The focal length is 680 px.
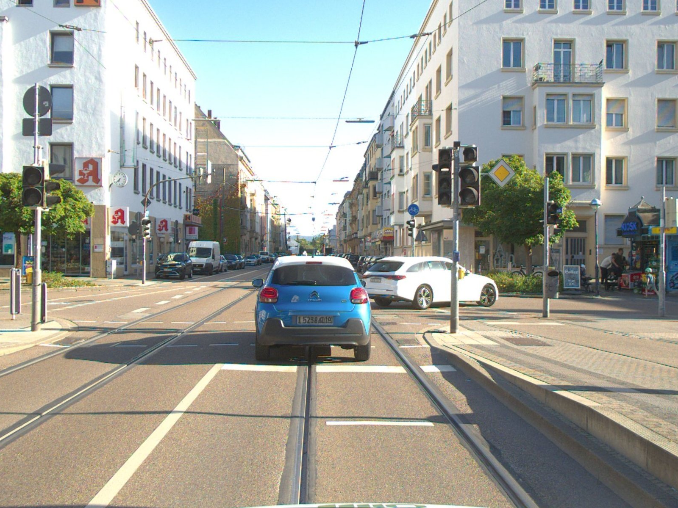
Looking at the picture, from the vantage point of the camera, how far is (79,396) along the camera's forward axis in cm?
764

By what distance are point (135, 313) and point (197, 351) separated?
778 cm

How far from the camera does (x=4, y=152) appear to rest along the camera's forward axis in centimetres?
3811

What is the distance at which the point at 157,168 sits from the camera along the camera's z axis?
51.3 m

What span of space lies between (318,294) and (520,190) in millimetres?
21118

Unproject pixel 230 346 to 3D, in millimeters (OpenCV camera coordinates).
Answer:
(-1782, 1445, 11272)

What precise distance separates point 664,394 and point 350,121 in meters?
34.1

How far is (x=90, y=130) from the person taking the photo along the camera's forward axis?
3861cm

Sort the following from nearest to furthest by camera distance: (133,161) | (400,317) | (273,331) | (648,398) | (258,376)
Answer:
1. (648,398)
2. (258,376)
3. (273,331)
4. (400,317)
5. (133,161)

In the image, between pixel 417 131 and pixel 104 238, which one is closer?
pixel 104 238

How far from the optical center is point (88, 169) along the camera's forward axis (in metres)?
38.4

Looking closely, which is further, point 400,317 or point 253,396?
point 400,317

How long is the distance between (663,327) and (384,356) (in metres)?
8.30

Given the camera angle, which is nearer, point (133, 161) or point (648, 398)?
point (648, 398)

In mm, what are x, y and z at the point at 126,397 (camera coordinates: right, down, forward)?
(-2291, 1473, 7359)

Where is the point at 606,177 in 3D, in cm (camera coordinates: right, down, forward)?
(1692, -464, 4332)

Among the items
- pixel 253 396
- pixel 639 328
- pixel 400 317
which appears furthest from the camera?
pixel 400 317

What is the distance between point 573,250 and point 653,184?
5.80 m

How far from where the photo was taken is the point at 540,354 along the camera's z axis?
10100 mm

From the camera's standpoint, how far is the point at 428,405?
7164 mm

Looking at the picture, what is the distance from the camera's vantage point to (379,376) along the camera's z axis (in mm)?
8741

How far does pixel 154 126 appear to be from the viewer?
164ft

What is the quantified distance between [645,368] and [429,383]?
8.86ft
